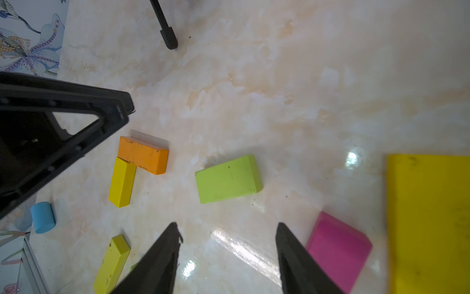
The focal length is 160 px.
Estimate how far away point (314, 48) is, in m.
0.13
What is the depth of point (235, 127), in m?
0.16
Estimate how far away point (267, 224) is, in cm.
14.3
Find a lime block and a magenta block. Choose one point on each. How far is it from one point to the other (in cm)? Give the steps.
Lime block: pixel (229, 179), depth ≈ 14.7 cm
Magenta block: pixel (338, 249), depth ≈ 10.5 cm
Offset in the image plane ≈ 7.7 cm
Depth offset = 14.7 − 10.5 = 4.2 cm
Straight-line distance = √(offset in the image plane² + depth offset²) = √(7.7² + 4.2²) = 8.8 cm
